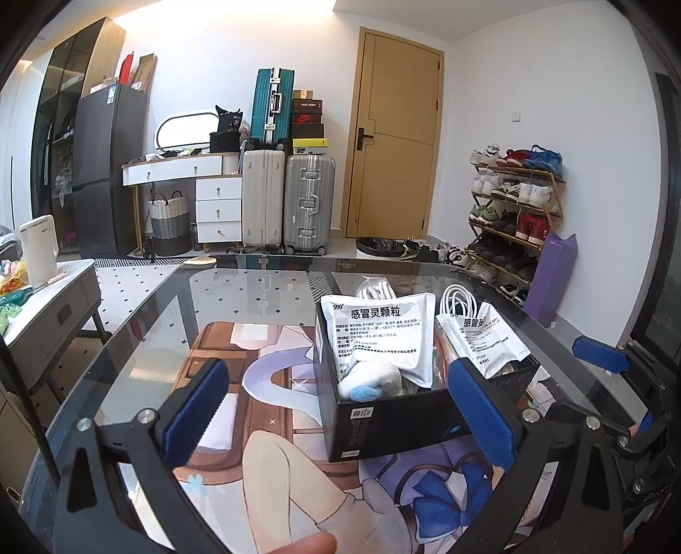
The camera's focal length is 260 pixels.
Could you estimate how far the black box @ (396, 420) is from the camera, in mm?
Looking through the camera, the black box @ (396, 420) is about 142 millimeters away.
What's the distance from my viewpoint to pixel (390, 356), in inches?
Pixel (390, 356) has a depth from the camera of 7 inches.
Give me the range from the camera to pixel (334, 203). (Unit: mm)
The estimated depth of pixel (334, 203) from the camera is 2320 millimeters.
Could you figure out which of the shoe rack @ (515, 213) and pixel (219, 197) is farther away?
In this photo, of the shoe rack @ (515, 213) and pixel (219, 197), the more distant one is pixel (219, 197).
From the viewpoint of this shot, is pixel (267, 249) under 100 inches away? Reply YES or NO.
YES
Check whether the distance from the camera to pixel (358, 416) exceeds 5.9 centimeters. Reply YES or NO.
YES
